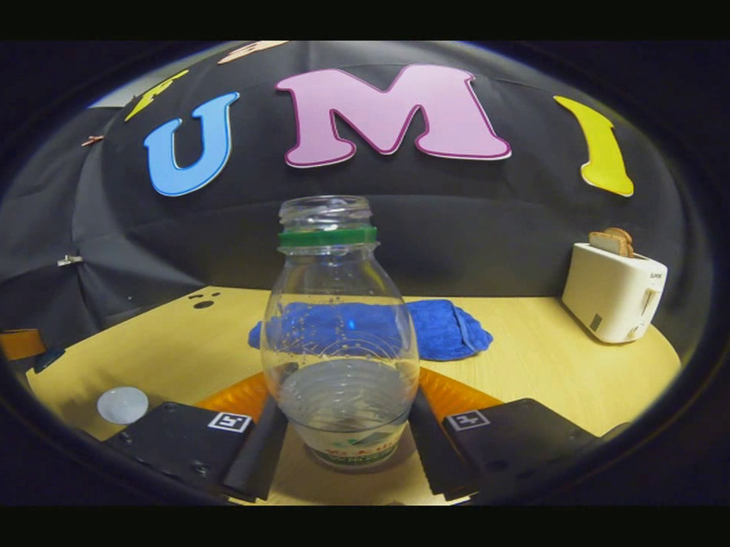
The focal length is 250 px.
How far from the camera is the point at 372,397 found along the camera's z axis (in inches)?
3.34

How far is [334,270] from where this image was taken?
0.09 meters

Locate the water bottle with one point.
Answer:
(340, 357)

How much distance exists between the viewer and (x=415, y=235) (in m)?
0.46

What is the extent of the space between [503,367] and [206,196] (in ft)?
2.20

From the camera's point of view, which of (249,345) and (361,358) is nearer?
(361,358)

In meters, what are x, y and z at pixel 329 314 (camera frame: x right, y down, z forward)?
(-0.012, 0.015, 0.083)

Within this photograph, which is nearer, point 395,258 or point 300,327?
point 300,327

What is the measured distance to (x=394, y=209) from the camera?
0.44 metres

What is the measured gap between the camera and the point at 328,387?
82 millimetres

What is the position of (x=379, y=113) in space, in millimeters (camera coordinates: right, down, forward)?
(34, -323, 360)

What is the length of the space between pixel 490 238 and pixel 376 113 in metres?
0.33

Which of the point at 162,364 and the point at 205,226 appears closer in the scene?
the point at 162,364

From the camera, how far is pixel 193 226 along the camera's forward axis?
51.0 centimetres

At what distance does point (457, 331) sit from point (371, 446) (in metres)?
0.29

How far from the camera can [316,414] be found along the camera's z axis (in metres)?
0.08

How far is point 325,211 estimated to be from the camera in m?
0.08

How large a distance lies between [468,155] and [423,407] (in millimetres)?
444
